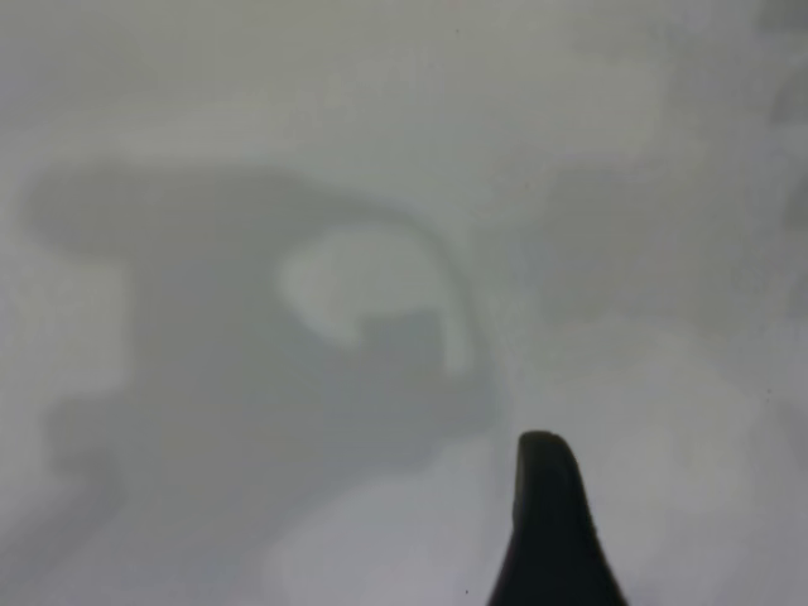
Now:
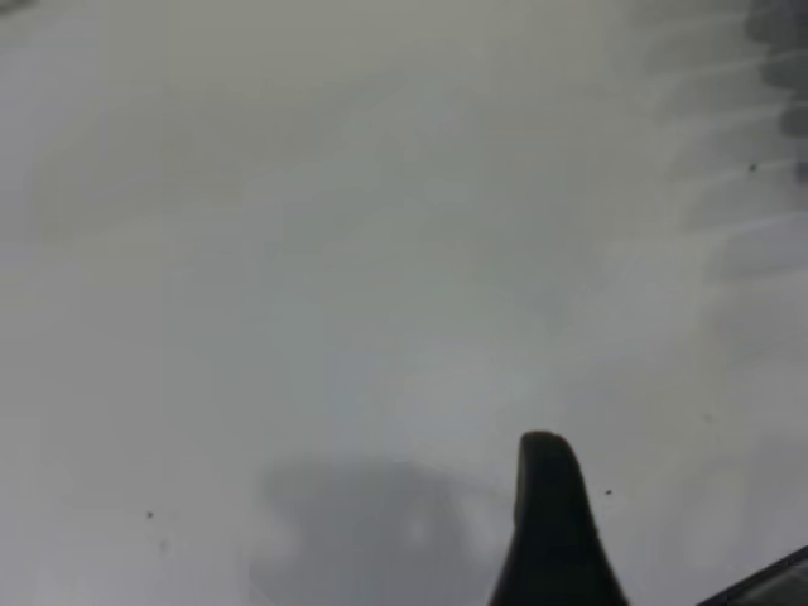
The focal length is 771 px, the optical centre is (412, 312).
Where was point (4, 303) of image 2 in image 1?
out of view
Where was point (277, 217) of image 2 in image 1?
[30, 216]
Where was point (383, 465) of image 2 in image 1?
out of view
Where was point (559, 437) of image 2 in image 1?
on the gripper
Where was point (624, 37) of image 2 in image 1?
out of view
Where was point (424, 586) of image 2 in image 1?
out of view
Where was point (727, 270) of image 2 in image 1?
out of view
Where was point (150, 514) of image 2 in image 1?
out of view
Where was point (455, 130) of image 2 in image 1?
[427, 72]
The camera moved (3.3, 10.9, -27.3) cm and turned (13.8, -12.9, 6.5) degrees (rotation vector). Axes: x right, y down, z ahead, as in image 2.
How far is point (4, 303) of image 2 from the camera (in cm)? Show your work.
Same point in image 1: out of view, so can't triangulate
Depth by eye ~ 52.4 cm
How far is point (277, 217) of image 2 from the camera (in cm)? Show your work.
Same point in image 1: (30, 216)
Lens distortion: small
Without the rotation = (30, 216) rotated by (-13.8, 12.9, -6.5) degrees = (229, 435)
Shift in y = 435 - 217 = 218 px
Pixels from centre = 435 - 312 = 123 px
Depth = (focal length * move down - pixels from centre * move ahead) / shift = (771 * 10.9 - 123 * (-27.3)) / 218 = (8403.9 - (-3357.9)) / 218 = 11761.8 / 218 = 54.0 cm
